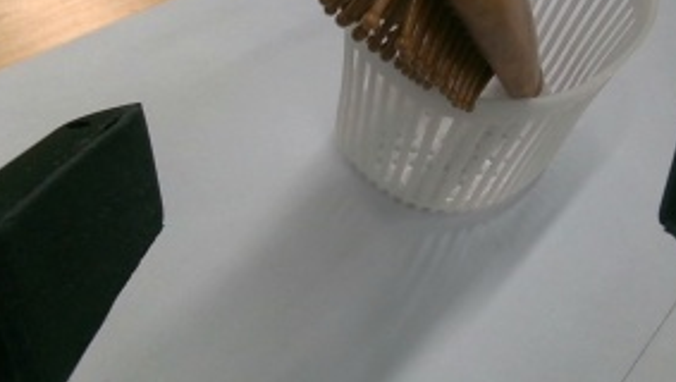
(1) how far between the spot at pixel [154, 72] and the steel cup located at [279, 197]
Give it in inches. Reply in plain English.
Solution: This image doesn't seem to have a steel cup in it.
(2) depth of the cup located at [469, 139]
Give it in inches. Reply in plain English.
Solution: 7.3 inches.
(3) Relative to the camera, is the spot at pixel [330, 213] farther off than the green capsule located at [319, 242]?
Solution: I don't see a green capsule.
